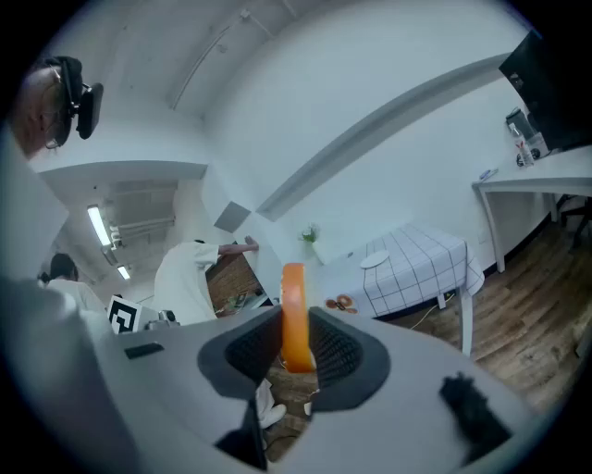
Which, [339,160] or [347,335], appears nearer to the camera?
[347,335]

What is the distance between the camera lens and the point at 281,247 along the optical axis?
4.104 feet

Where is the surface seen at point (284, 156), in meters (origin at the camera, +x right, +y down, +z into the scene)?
(-0.096, -0.608, 0.983)

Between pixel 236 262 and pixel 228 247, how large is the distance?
93.6cm

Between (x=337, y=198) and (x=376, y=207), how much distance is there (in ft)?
0.97

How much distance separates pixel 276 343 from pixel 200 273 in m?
0.91

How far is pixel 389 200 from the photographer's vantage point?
2.811ft

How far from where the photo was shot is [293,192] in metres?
1.18

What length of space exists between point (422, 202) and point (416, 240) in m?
0.45

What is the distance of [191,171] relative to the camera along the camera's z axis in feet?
3.77

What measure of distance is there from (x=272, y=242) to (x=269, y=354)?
3.761ft

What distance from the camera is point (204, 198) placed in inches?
50.56

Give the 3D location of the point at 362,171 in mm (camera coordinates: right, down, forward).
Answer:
(467, -463, 896)

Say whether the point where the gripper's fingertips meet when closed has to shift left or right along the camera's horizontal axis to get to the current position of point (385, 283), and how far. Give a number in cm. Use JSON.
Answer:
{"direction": "right", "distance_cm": 31.9}

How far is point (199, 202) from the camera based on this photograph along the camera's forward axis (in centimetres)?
177.7

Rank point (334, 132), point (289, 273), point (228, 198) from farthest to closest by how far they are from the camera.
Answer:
point (228, 198)
point (334, 132)
point (289, 273)

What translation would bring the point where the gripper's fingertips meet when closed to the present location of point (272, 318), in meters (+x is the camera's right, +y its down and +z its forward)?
(-0.011, 0.008, -0.012)

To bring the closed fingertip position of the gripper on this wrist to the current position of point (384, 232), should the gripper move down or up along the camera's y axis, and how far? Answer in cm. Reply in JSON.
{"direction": "up", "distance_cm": 7.8}

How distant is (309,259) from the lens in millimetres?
1264

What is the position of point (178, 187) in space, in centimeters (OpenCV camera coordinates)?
(-221.7, -91.8, 208.3)

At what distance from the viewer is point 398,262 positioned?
47.9cm

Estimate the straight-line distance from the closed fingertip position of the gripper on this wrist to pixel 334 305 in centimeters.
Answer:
52.6

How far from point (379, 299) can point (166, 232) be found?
4574mm

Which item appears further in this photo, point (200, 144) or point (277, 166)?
point (200, 144)

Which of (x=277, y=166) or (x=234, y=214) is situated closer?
(x=277, y=166)

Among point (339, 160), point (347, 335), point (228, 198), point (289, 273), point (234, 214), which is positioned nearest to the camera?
point (347, 335)

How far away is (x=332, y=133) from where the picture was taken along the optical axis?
0.78m
